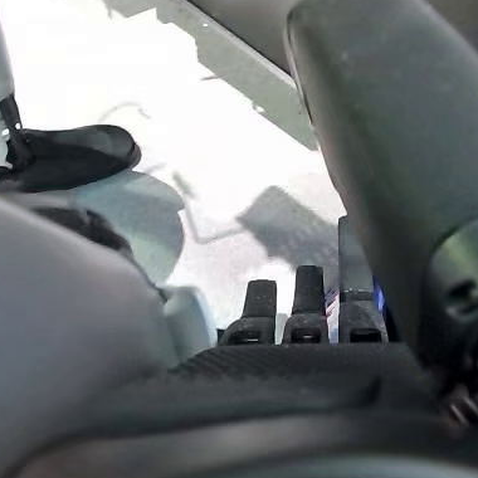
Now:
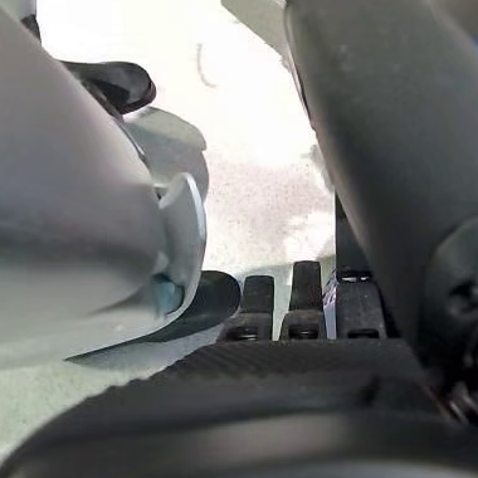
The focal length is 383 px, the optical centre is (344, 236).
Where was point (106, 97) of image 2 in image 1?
[86, 159]
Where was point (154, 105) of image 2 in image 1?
[134, 161]
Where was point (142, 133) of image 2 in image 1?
[124, 190]
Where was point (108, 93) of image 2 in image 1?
[89, 155]
